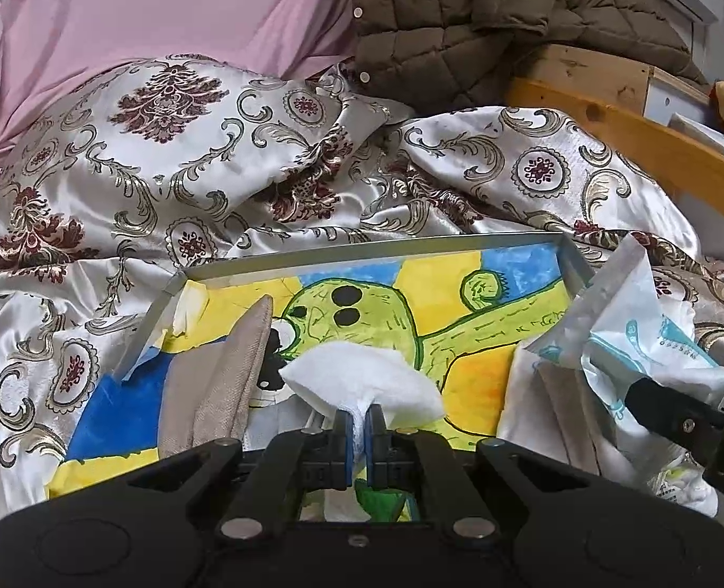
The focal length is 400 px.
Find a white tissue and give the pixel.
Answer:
[362, 378]

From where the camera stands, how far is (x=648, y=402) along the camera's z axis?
12.2cm

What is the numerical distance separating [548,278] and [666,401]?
0.678 feet

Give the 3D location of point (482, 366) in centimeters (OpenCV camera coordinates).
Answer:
(8.4, 4.9, 26.2)

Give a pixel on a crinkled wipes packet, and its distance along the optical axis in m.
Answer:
(640, 325), 0.136 m

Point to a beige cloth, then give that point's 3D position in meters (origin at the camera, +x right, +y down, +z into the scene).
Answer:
(219, 378), at (-0.087, 0.051, 0.228)

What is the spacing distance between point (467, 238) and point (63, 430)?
0.380m

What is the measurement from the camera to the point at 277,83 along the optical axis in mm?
551

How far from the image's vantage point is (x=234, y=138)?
0.473m

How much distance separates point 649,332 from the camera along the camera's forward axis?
13.4cm

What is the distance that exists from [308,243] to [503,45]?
17.30 inches

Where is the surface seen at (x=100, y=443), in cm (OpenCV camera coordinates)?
(-18.3, 10.1, 21.7)

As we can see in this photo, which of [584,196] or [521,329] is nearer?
[521,329]

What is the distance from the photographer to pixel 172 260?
1.421 feet

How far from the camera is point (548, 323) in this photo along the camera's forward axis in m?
0.280

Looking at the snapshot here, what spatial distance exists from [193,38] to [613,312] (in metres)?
0.952

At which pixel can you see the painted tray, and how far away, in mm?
(381, 253), 354 mm

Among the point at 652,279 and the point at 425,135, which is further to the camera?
the point at 425,135

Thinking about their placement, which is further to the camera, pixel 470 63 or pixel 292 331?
pixel 470 63

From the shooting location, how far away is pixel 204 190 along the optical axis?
42.1 cm

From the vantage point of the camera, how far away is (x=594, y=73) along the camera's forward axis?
0.420m
